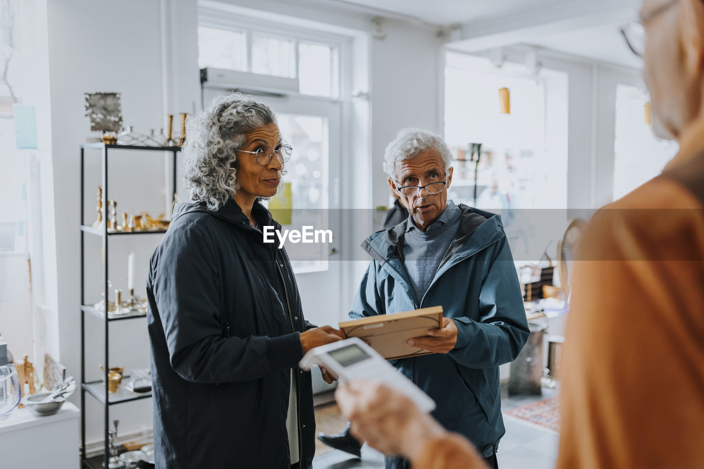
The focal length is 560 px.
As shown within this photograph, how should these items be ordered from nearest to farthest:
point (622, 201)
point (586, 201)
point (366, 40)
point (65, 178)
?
point (622, 201) < point (65, 178) < point (366, 40) < point (586, 201)

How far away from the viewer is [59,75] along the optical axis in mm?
2863

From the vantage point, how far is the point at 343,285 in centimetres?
439

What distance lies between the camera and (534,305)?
452 cm

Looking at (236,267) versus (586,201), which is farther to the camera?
(586,201)

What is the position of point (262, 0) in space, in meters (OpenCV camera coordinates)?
(-0.58, -1.52, 3.62)

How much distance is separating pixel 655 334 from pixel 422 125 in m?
4.19

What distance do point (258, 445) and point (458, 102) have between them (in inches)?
165

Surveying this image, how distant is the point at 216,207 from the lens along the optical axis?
59.2 inches

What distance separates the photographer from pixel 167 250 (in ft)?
4.60

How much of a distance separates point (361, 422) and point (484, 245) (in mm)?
1081

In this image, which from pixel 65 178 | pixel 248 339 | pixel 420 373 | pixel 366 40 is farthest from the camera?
pixel 366 40

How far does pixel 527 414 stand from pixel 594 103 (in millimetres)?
3542

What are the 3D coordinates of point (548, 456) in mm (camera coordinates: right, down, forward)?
(1185, 1339, 3377)

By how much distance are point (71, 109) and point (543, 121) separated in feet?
14.9

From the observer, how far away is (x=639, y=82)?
651 centimetres

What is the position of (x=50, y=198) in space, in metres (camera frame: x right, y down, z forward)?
(-1.57, -0.19, 2.91)

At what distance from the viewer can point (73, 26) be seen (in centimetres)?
290

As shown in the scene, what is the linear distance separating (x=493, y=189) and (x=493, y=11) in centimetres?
173

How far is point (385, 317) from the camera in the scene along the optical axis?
50.6 inches

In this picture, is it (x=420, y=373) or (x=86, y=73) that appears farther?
(x=86, y=73)

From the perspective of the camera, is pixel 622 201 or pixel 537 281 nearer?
pixel 622 201

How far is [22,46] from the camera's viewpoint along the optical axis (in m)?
2.95
